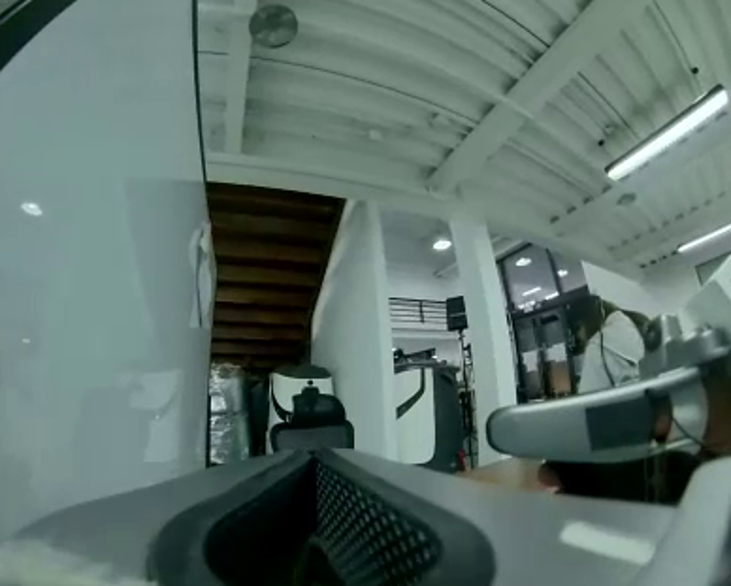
Tell me the distance from the viewpoint to the surface at (287, 262).
A: 4.70 m B: 2.72 m
B
What's the z-distance of the surface at (110, 287) from the camera?
A: 0.56 m B: 0.36 m C: 0.15 m D: 0.23 m
D
Is the surface at (326, 236) or the surface at (473, 119) the nearer one?
A: the surface at (326, 236) B: the surface at (473, 119)
B
does the surface at (481, 123) exceed 0.81 m in distance from the camera
A: No B: Yes
B
